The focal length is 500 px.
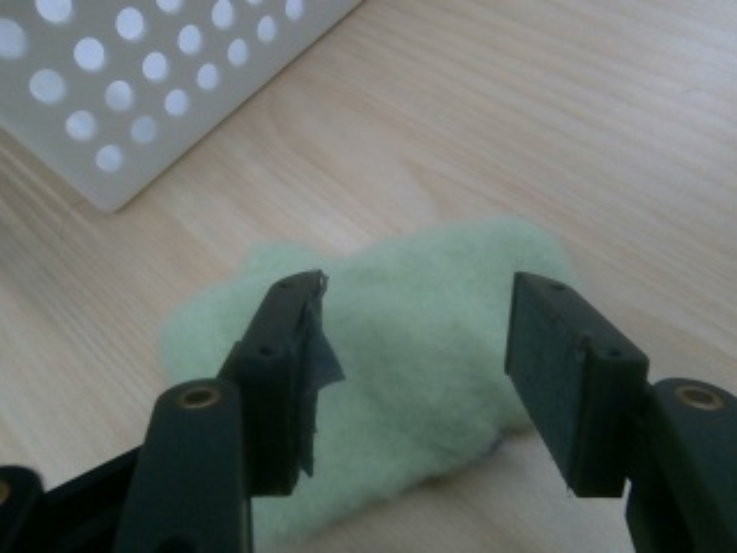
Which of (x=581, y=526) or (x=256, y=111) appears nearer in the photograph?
(x=581, y=526)

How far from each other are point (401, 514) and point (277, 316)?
2.91 inches

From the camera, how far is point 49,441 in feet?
0.49

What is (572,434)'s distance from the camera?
7.3 centimetres

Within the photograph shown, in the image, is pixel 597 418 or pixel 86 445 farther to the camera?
pixel 86 445

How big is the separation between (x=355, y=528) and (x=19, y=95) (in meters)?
0.15

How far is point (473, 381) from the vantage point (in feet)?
0.41

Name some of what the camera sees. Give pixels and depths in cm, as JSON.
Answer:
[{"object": "pale green plush", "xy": [401, 369], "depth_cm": 13.8}]

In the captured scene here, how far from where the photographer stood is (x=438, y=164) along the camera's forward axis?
0.582 ft

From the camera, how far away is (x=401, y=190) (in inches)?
6.87

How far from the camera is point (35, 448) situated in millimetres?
148

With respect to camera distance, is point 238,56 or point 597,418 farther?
point 238,56

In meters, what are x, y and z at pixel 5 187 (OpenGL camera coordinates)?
(-0.144, 0.035, -0.197)

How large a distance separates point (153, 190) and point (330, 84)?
0.08 meters

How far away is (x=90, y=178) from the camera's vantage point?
166 mm

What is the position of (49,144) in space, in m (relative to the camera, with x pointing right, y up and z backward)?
(-0.096, 0.040, -0.149)

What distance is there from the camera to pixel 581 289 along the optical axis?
150 mm

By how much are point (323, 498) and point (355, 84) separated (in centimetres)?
15.3
